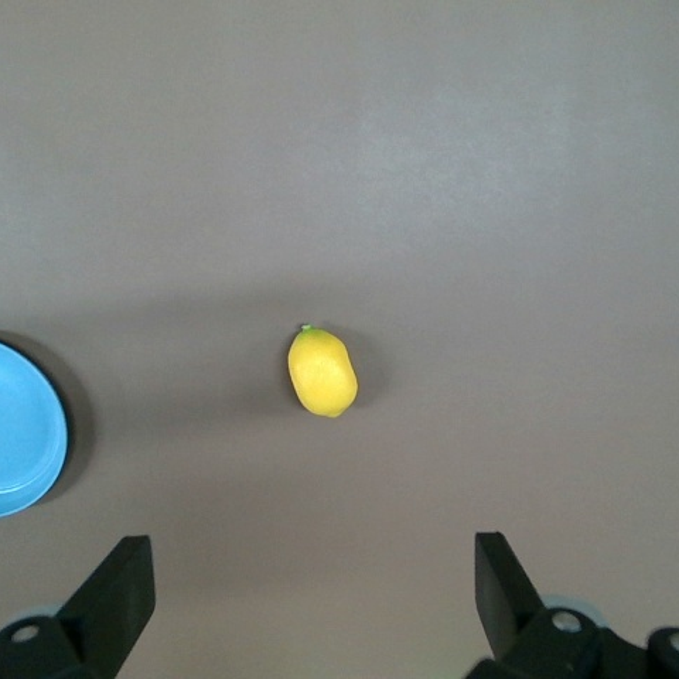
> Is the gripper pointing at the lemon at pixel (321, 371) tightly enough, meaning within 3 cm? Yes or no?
yes
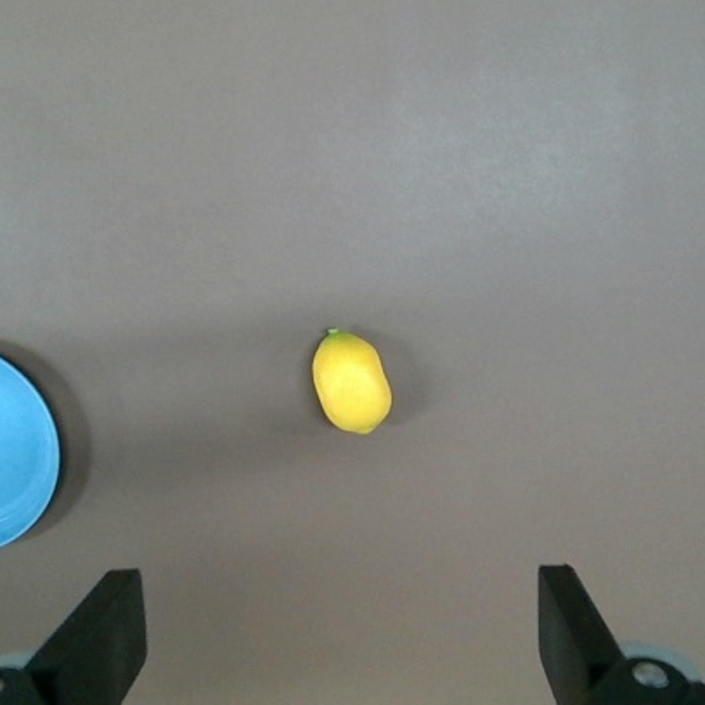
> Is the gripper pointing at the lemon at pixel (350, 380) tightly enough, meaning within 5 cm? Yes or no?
yes
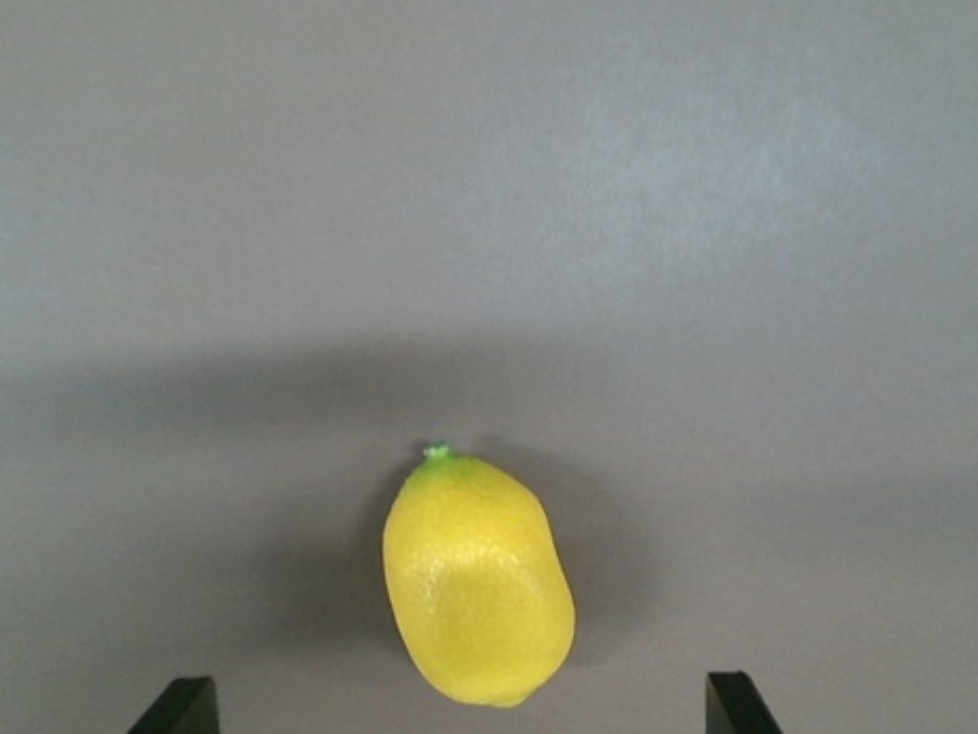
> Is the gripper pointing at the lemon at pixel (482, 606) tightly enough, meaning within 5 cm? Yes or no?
yes
